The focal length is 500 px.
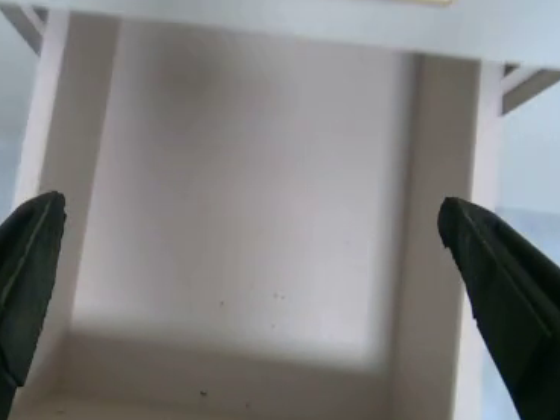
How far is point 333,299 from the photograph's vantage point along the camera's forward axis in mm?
519

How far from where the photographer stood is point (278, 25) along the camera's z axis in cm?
29.9

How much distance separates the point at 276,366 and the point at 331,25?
33.9cm

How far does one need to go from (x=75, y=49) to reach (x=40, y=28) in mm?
31

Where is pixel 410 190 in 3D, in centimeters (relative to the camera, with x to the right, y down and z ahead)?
(12.7, -1.9, 51.9)

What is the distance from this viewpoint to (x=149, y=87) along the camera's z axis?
49.8cm

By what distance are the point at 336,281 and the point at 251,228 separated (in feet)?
0.335

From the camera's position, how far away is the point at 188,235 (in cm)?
50.6

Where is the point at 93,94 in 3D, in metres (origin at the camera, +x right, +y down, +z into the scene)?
(-0.175, -0.108, 0.455)

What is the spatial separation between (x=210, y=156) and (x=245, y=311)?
16.1 centimetres

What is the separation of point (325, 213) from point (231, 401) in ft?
0.698

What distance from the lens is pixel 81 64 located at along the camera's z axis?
0.415m

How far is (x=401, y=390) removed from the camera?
48.0 centimetres

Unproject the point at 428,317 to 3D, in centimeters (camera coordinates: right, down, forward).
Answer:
(12.3, 9.1, 43.6)

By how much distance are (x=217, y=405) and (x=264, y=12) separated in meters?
0.376

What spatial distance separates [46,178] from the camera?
0.380 meters

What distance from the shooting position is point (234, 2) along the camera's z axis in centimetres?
28.3

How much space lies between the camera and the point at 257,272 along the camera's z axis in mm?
512
